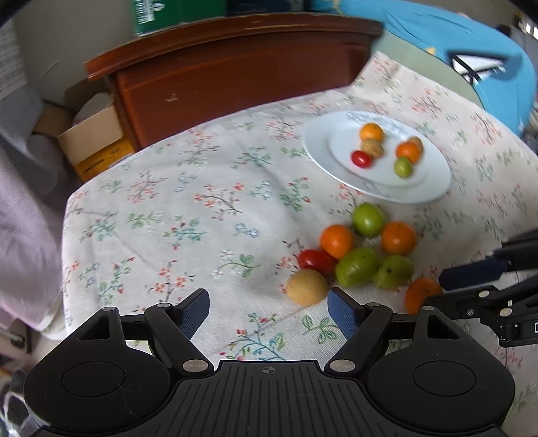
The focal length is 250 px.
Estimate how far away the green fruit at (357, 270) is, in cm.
19.4
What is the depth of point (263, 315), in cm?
18.4
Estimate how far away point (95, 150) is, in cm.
37.0
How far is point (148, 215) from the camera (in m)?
0.25
